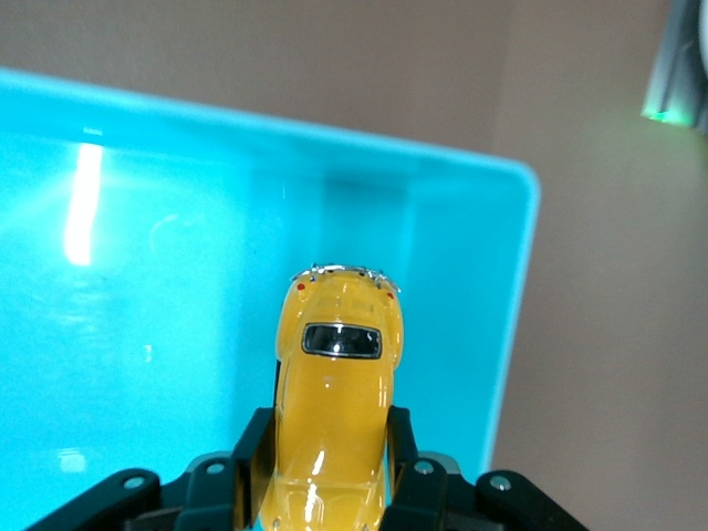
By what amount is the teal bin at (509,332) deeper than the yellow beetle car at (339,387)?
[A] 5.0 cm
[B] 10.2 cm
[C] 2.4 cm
[A] 5.0 cm
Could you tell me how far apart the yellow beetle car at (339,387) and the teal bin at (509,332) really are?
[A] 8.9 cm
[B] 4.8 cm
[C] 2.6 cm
[A] 8.9 cm
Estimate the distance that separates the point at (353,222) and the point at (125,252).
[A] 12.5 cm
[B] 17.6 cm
[A] 12.5 cm
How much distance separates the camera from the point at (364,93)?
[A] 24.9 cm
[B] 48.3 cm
[A] 24.9 cm
